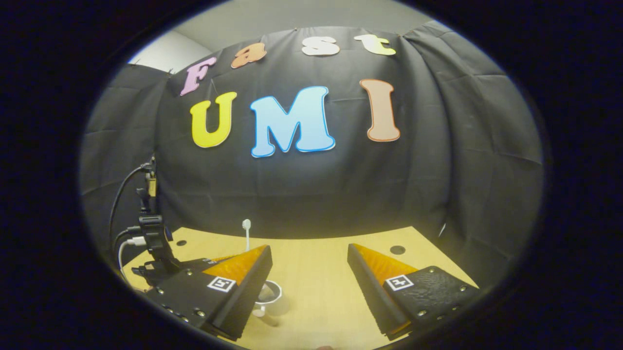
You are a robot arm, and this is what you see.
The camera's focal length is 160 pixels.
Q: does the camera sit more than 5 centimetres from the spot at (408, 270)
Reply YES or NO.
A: YES
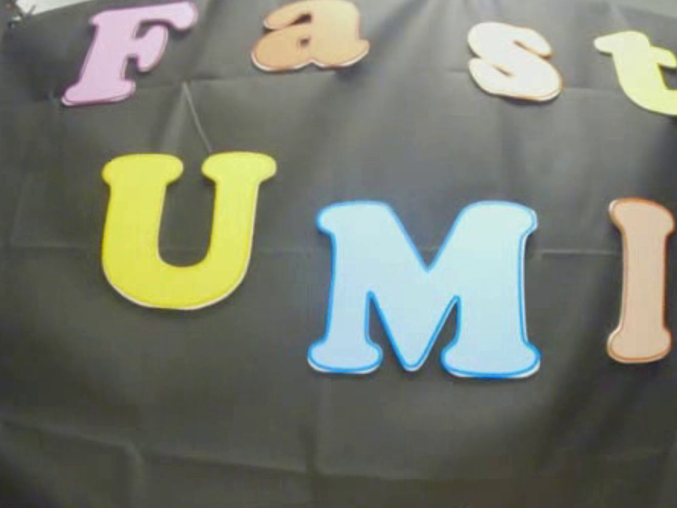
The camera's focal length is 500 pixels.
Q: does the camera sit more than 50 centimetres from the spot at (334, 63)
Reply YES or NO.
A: YES
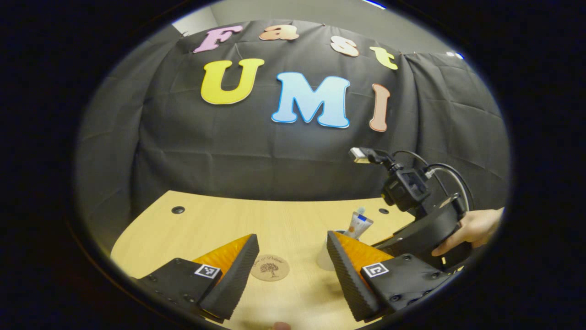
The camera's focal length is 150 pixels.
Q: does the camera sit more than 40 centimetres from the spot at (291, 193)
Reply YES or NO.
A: YES
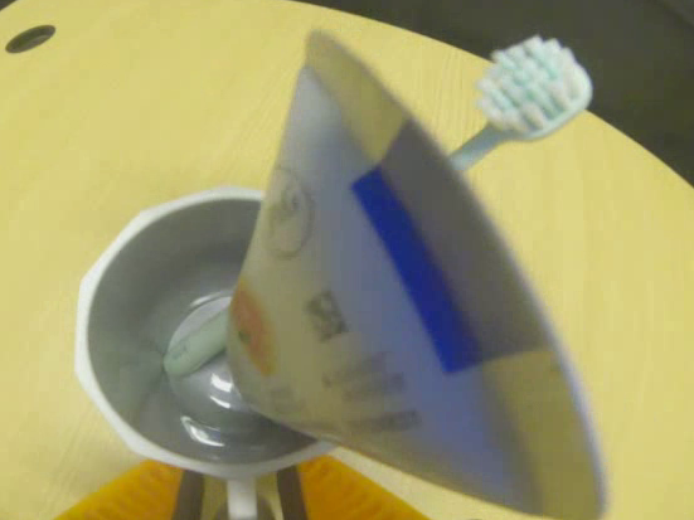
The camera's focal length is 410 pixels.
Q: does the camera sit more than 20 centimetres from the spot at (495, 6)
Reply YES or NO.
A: YES
